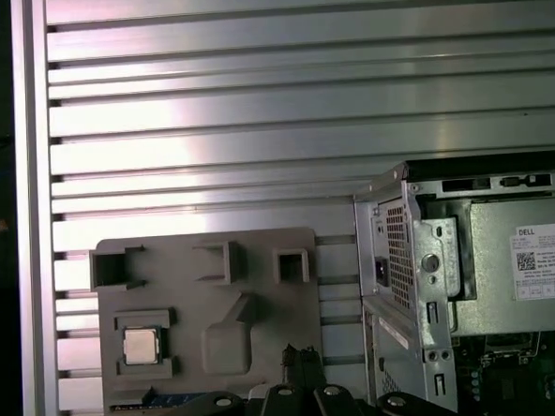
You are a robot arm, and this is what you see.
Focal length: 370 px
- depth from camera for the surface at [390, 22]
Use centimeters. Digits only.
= 38.5
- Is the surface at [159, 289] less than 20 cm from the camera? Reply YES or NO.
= NO
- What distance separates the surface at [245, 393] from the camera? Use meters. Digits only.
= 0.353
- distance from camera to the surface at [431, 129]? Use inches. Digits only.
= 14.8
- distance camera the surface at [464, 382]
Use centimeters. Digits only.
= 33.7
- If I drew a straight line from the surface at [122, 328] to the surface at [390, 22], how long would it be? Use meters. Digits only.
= 0.409
